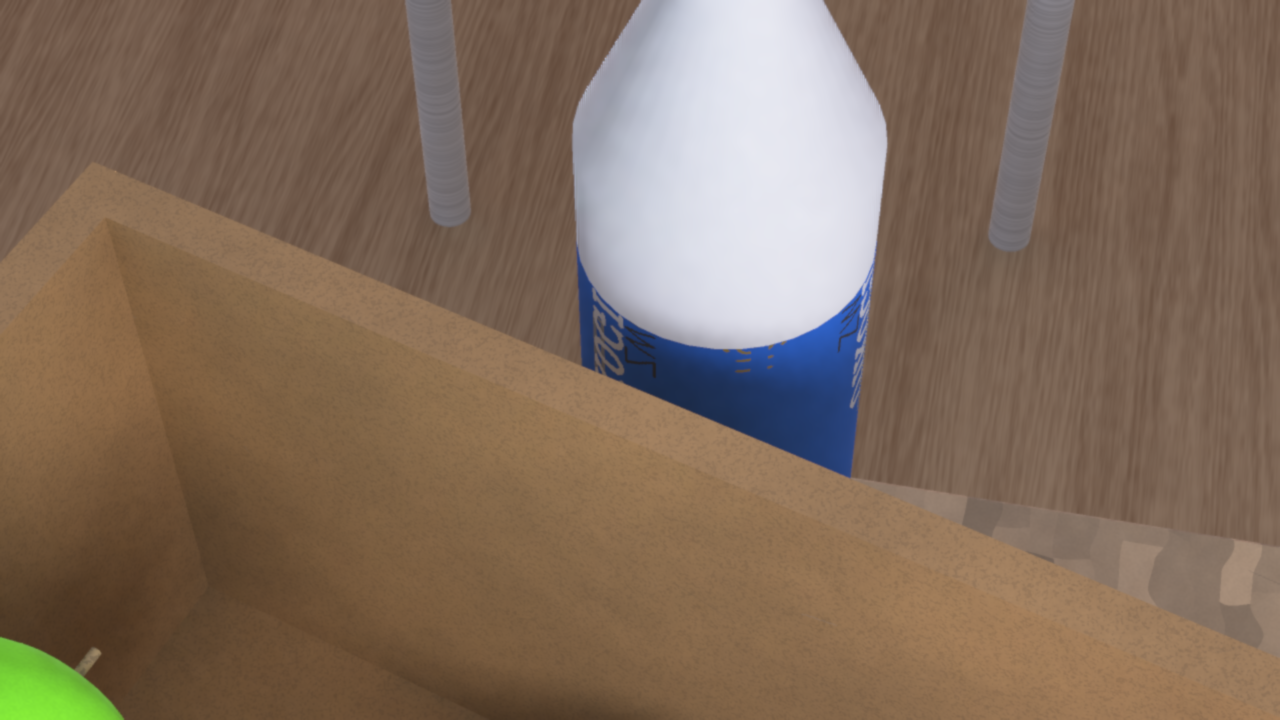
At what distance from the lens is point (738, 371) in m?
0.579

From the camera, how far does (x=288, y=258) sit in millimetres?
564

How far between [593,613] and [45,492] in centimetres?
14.3

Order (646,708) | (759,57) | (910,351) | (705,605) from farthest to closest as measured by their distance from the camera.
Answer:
(910,351), (646,708), (705,605), (759,57)

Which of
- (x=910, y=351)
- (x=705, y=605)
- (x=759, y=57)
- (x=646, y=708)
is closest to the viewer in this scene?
(x=759, y=57)

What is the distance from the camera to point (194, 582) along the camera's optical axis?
69.5 cm

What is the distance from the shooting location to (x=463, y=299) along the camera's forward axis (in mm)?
1557

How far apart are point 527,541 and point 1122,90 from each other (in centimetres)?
117.0

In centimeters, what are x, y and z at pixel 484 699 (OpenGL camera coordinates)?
(-4.4, -9.7, -66.8)

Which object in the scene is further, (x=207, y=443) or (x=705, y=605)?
(x=207, y=443)

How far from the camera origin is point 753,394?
0.587 meters

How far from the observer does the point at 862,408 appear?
1.499 meters

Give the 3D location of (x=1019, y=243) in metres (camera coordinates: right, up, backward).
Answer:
(0.254, 0.078, -1.574)

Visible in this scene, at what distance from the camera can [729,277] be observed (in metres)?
0.550

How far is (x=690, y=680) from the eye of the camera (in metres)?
0.599

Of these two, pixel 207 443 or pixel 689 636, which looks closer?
pixel 689 636

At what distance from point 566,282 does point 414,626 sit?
0.919m

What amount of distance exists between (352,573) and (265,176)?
101.0 cm

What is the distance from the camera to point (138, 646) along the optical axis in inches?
26.65

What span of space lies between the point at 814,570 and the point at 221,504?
7.95 inches

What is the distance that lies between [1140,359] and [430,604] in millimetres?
963

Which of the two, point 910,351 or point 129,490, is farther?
point 910,351

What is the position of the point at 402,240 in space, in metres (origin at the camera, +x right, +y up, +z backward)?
(-0.161, 0.081, -1.589)
